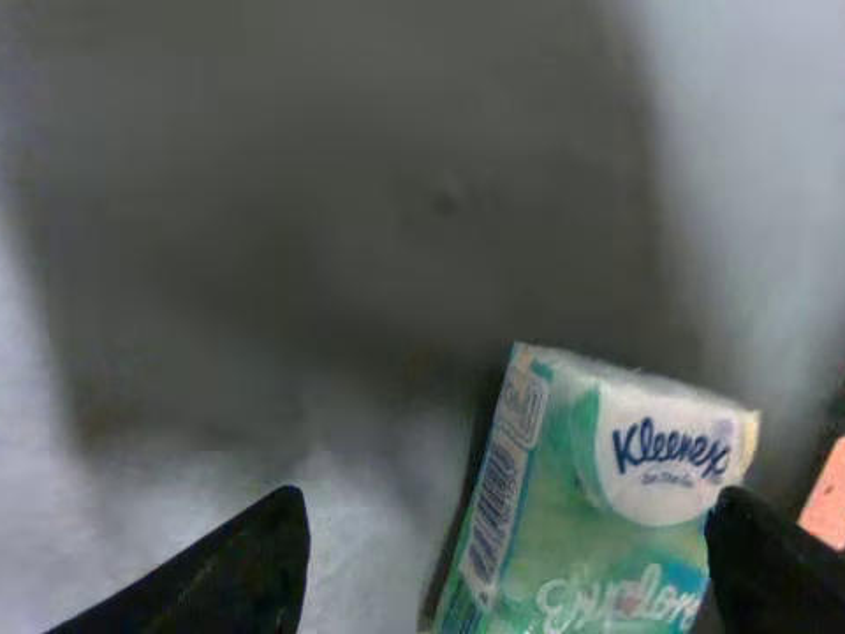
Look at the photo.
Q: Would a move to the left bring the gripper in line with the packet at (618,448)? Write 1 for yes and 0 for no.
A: 0
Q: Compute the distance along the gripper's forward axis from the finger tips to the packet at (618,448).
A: 0.3 in more.
